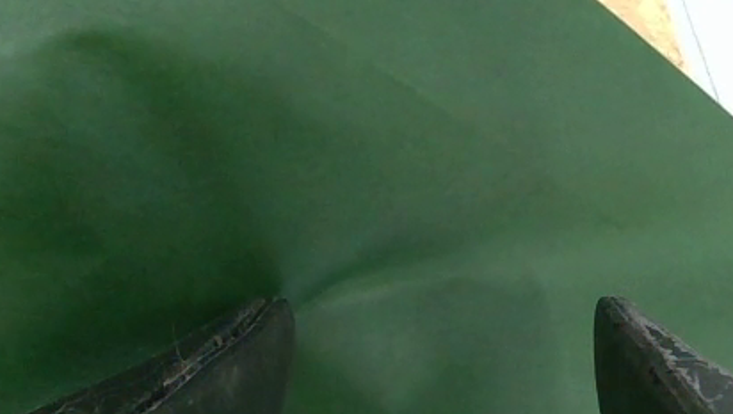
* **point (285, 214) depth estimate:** 158 millimeters.
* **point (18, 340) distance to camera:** 142 millimeters.
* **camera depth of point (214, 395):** 109 millimeters.
